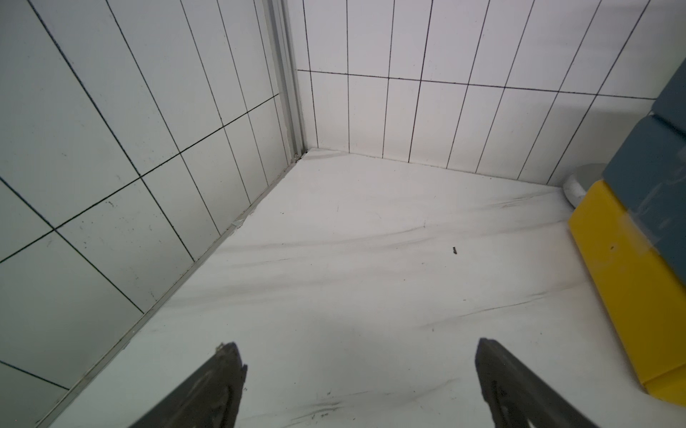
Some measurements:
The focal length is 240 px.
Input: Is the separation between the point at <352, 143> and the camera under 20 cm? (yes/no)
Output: no
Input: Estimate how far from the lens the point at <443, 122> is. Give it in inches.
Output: Along the camera's viewing axis, the point at <443, 122> is 17.1 in out.
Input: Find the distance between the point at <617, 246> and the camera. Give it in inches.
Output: The range from the camera to the point at <617, 246> is 10.1 in.
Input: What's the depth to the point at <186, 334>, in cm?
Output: The range from the camera to the point at <186, 334> is 23.0 cm.
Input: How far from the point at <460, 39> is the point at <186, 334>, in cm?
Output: Straight-line distance, the point at <186, 334> to the point at <460, 39>: 48.7 cm.
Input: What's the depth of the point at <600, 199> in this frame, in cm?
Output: The point at <600, 199> has a depth from the camera of 29.9 cm.
